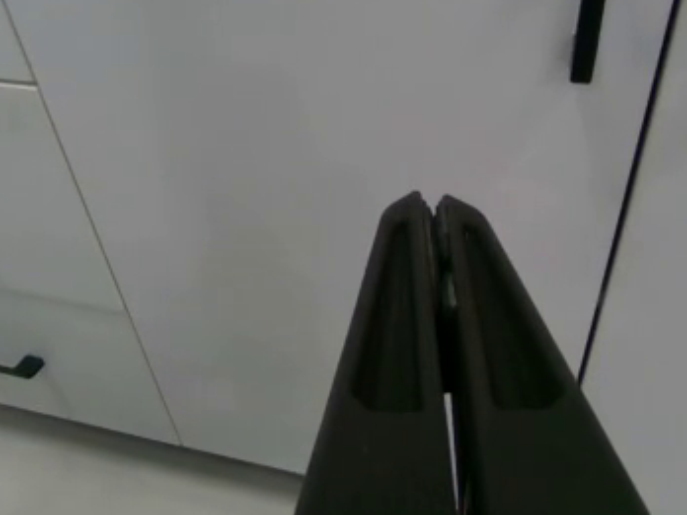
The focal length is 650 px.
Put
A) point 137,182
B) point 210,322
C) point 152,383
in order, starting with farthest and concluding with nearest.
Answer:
point 152,383 → point 210,322 → point 137,182

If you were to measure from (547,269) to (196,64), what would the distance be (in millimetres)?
262

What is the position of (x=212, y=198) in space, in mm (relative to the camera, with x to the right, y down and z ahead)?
(-95, -43, 470)

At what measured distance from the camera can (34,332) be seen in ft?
2.187

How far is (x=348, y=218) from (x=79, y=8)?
0.212 m

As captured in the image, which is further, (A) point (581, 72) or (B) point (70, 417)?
(B) point (70, 417)

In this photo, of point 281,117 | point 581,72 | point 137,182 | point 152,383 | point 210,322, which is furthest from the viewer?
point 152,383

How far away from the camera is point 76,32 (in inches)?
16.16

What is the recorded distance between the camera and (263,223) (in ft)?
1.547

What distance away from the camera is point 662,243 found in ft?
1.271

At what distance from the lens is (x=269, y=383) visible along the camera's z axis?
60.3cm

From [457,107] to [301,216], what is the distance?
0.469 feet

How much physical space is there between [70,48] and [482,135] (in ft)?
0.884

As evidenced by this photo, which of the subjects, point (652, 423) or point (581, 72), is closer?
point (581, 72)

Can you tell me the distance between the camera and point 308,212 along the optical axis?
452 millimetres

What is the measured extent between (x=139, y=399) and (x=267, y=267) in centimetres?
28.7

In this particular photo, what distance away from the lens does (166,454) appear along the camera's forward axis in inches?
32.03

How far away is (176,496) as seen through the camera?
0.777 meters

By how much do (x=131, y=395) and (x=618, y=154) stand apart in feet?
1.796

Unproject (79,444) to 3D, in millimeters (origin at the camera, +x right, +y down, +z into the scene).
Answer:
(-330, 235, 836)

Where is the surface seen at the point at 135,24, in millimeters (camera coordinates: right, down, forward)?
(-127, -142, 393)

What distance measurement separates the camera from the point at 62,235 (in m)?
0.550

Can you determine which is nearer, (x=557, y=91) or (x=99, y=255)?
(x=557, y=91)
